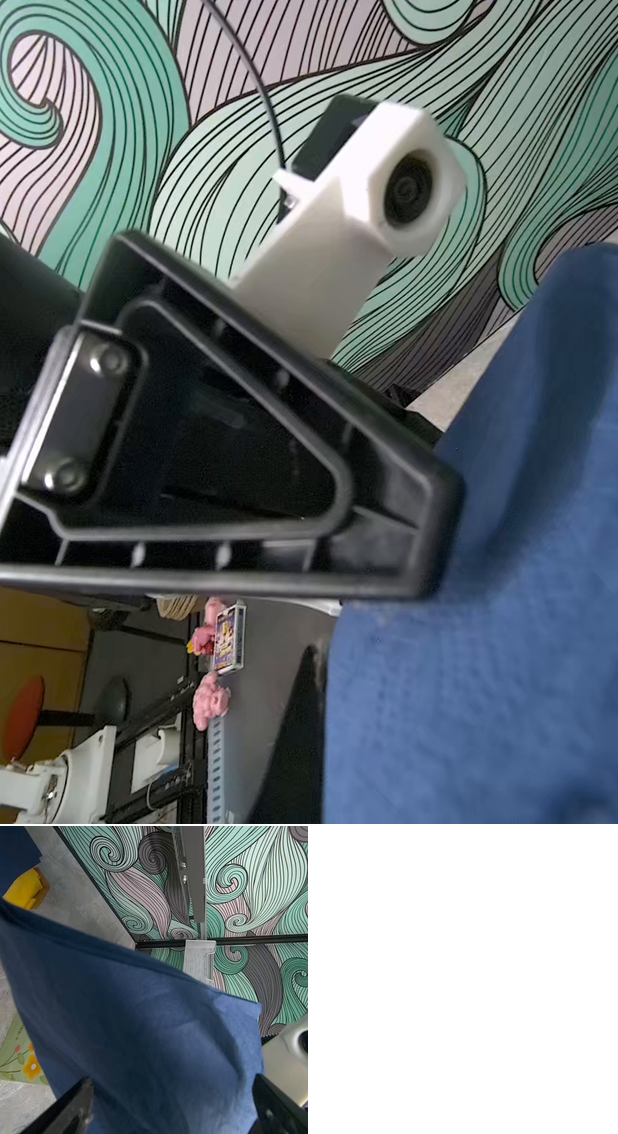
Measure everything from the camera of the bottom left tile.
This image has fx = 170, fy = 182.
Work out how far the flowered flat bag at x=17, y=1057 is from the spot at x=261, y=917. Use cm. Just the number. 92.7
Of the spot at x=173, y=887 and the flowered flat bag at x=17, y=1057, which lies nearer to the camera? flowered flat bag at x=17, y=1057
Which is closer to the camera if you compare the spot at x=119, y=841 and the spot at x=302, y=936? spot at x=119, y=841
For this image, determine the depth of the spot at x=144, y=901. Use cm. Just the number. 77.2
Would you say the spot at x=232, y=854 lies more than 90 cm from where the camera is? no
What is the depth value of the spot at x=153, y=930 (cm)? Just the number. 94.3
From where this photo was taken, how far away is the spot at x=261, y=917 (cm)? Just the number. 73.3
